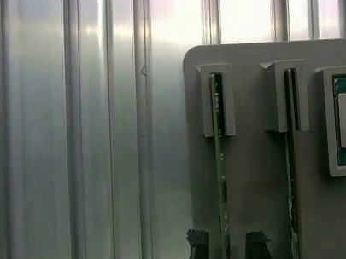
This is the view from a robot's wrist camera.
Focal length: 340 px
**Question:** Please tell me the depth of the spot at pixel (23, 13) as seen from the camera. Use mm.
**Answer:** 198 mm

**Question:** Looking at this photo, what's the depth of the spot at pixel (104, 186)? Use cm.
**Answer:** 19.7 cm

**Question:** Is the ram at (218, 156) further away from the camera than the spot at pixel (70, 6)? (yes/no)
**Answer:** No

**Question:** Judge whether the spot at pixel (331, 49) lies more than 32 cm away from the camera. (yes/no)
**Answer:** No

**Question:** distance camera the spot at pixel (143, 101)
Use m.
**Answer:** 0.195 m

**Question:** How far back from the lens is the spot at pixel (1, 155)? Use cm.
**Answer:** 20.1 cm

